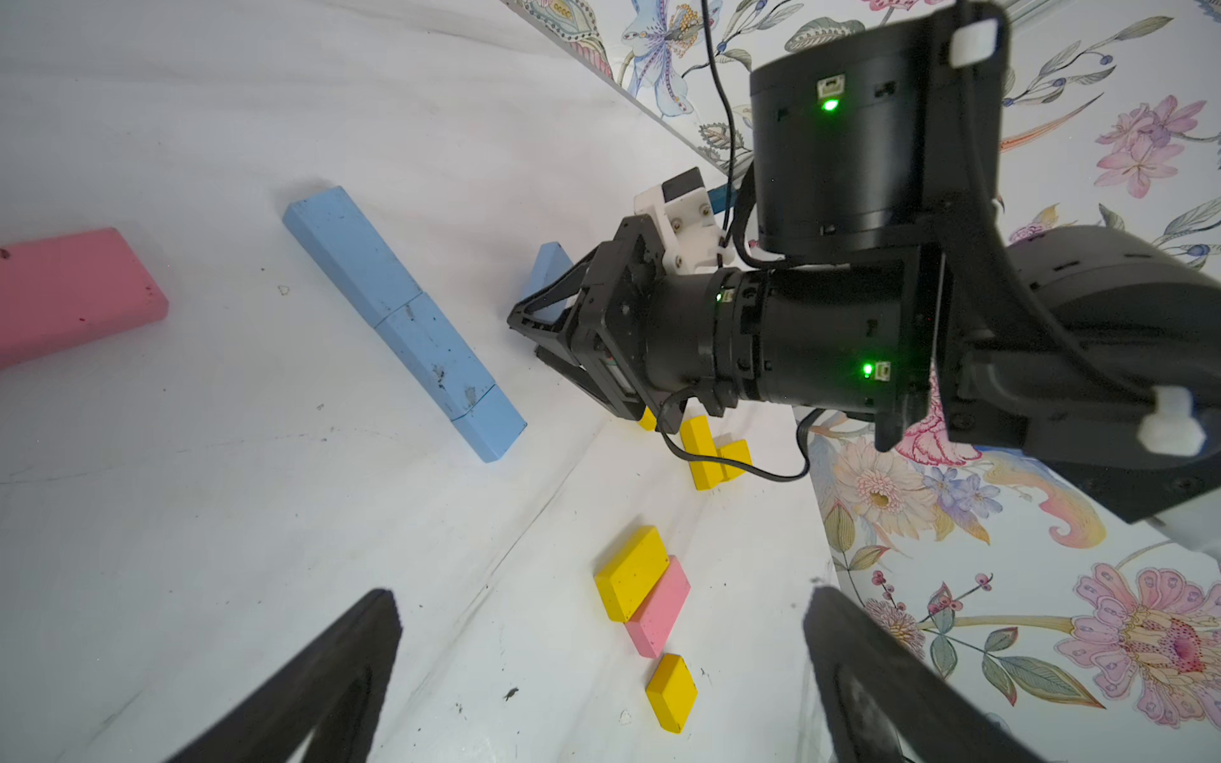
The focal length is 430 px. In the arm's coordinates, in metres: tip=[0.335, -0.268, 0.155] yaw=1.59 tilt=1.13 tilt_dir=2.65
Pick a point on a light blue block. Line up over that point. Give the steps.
Light blue block: at (337, 234)
Going straight down, the gripper lands at: (365, 602)
Offset right in the image: about -0.052 m
Offset up in the image: about 0.148 m
Image right, in the arm's axes = (cos(yaw), sin(yaw)) = (cos(1.59), sin(1.59)) = (-0.019, 1.000)
Image up, in the arm's axes = (-sin(yaw), cos(yaw)) = (-1.000, -0.019)
Move = offset right * image right + offset up * image up = -0.052 * (-0.019, 1.000) + 0.148 * (-1.000, -0.019) = (-0.147, -0.055) m
Goal = tip + move = (0.335, -0.268) + (-0.147, -0.055) = (0.188, -0.323) m
Length of the move = sqrt((-0.147)^2 + (-0.055)^2) = 0.157 m
Already lined up (within 0.02 m)? 0.157 >= 0.02, so no
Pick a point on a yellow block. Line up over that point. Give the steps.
Yellow block: at (629, 576)
Going straight down, the gripper lands at: (365, 602)
Offset right in the image: about 0.157 m
Offset up in the image: about 0.012 m
Image right, in the arm's axes = (cos(yaw), sin(yaw)) = (cos(1.59), sin(1.59)) = (-0.019, 1.000)
Image up, in the arm's axes = (-sin(yaw), cos(yaw)) = (-1.000, -0.019)
Move = offset right * image right + offset up * image up = 0.157 * (-0.019, 1.000) + 0.012 * (-1.000, -0.019) = (-0.015, 0.157) m
Goal = tip + move = (0.335, -0.268) + (-0.015, 0.157) = (0.320, -0.111) m
Length of the move = sqrt((-0.015)^2 + 0.157^2) = 0.158 m
Already lined up (within 0.02 m)? 0.158 >= 0.02, so no
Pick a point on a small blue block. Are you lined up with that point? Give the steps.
Small blue block: at (553, 261)
Going straight down, the gripper lands at: (365, 602)
Offset right in the image: about 0.071 m
Offset up in the image: about 0.201 m
Image right, in the arm's axes = (cos(yaw), sin(yaw)) = (cos(1.59), sin(1.59)) = (-0.019, 1.000)
Image up, in the arm's axes = (-sin(yaw), cos(yaw)) = (-1.000, -0.019)
Move = offset right * image right + offset up * image up = 0.071 * (-0.019, 1.000) + 0.201 * (-1.000, -0.019) = (-0.202, 0.067) m
Goal = tip + move = (0.335, -0.268) + (-0.202, 0.067) = (0.133, -0.201) m
Length of the move = sqrt((-0.202)^2 + 0.067^2) = 0.213 m
Lined up (within 0.02 m)? 0.213 >= 0.02, so no
